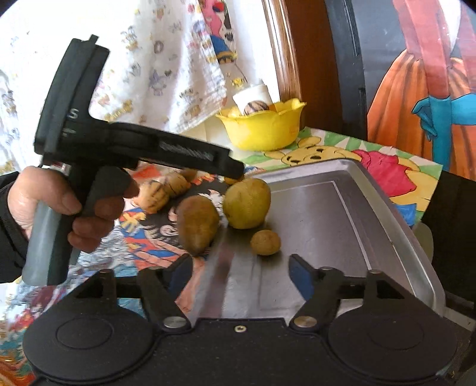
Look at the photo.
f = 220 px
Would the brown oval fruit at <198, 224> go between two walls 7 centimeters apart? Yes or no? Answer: yes
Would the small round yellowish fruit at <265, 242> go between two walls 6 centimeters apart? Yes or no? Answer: yes
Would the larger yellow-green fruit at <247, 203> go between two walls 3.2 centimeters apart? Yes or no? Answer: no
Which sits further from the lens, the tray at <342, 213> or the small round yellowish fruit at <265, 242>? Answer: the tray
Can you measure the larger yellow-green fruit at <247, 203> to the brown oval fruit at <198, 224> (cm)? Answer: approx. 6.0 centimeters
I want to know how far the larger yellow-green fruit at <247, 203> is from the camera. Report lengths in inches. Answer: approx. 9.9 inches
